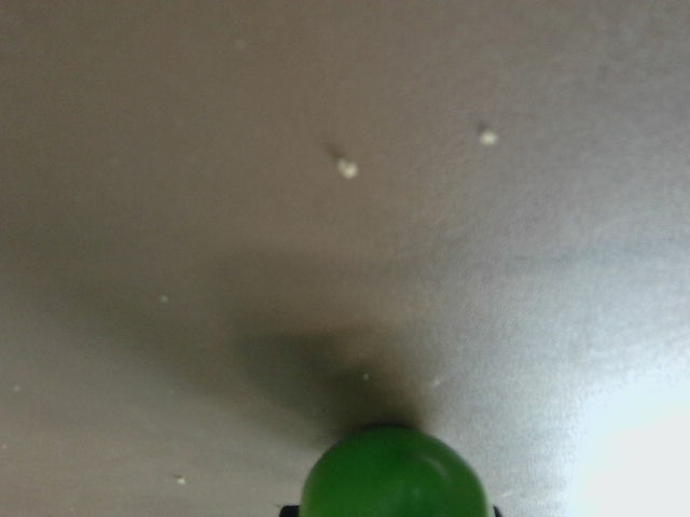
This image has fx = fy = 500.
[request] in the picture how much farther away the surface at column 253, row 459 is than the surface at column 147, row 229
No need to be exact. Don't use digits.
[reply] Eight centimetres
